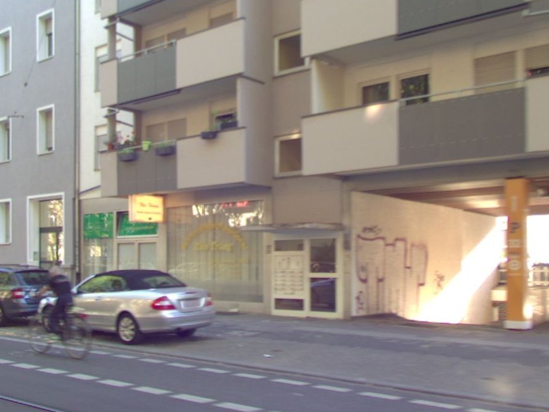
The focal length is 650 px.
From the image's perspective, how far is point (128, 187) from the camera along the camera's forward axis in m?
19.4

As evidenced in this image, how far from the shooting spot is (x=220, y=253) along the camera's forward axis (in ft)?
63.0

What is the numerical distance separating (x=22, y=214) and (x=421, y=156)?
17.1m

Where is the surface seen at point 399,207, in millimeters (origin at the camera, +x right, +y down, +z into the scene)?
(3508, 71, 18802)

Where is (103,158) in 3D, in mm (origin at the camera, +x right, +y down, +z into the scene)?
(-6205, -1675, 23227)

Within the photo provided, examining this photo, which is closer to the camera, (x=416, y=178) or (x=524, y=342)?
(x=524, y=342)

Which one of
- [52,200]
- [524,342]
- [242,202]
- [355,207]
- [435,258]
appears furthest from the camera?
[52,200]

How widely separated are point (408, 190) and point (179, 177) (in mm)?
6189

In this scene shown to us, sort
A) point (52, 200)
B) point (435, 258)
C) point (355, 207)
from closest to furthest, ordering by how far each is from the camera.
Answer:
1. point (355, 207)
2. point (435, 258)
3. point (52, 200)

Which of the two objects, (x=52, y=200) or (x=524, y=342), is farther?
(x=52, y=200)

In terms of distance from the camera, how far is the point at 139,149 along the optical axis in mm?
21311

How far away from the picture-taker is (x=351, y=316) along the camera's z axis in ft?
53.7

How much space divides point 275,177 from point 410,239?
443cm

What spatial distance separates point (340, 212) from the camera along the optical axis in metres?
16.8

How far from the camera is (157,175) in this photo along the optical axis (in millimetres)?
18629

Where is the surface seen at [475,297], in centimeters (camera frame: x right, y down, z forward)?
(721, 324, 2411)

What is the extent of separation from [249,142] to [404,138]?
182 inches

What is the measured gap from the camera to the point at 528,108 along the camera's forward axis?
41.9ft

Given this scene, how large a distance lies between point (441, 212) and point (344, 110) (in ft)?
24.3

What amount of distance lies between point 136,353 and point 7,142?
18.8 metres

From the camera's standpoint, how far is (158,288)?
492 inches

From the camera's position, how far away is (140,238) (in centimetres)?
2114

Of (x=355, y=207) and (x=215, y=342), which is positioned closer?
(x=215, y=342)
